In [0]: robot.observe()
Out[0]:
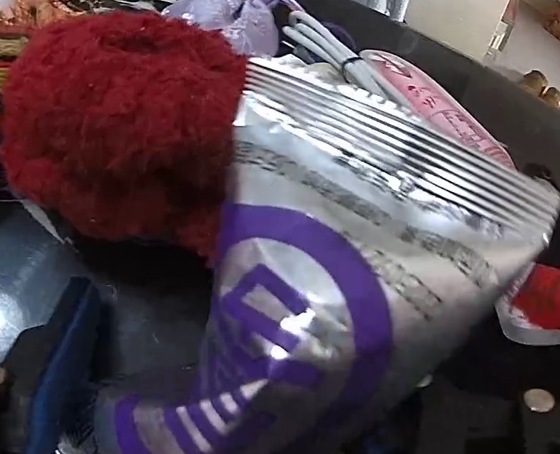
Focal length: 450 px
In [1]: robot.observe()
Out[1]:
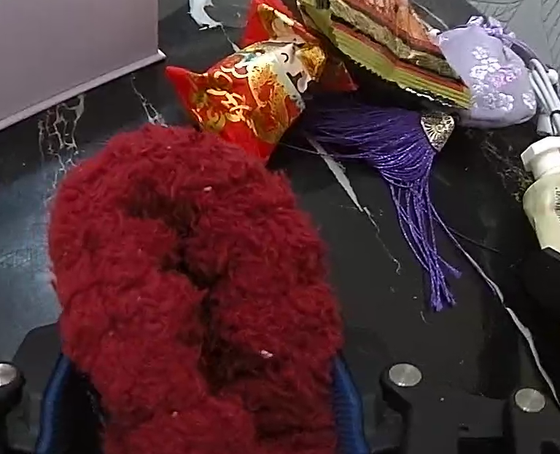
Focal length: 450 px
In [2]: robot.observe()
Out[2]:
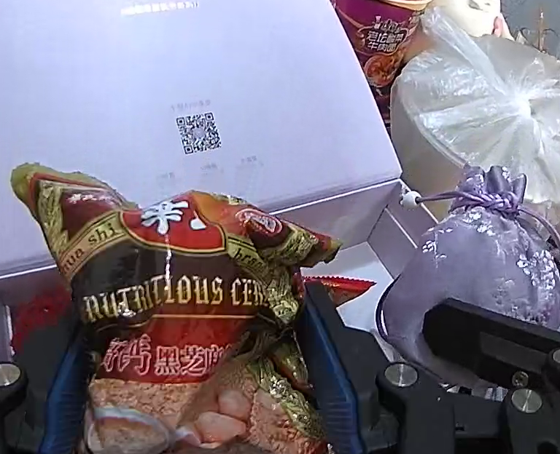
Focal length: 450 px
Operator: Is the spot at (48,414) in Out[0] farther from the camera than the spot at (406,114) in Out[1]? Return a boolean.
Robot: False
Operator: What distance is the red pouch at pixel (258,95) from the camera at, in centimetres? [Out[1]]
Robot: 14.5
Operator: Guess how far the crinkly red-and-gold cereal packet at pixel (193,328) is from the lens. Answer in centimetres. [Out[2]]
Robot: 7.9
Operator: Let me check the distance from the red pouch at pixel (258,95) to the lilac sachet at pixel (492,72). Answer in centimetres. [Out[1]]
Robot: 10.8
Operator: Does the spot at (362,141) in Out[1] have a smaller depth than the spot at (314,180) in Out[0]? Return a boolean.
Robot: False
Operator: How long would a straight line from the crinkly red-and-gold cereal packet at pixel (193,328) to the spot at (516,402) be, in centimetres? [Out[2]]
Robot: 6.5
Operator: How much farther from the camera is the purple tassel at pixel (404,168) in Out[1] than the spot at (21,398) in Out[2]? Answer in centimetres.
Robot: 10.5
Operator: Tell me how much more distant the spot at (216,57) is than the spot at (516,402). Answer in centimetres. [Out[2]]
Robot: 14.3
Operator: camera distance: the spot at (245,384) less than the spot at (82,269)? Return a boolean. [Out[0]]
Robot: True
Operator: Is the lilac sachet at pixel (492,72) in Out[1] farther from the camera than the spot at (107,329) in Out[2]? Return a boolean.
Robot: True
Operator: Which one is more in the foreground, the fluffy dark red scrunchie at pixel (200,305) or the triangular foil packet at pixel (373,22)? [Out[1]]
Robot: fluffy dark red scrunchie
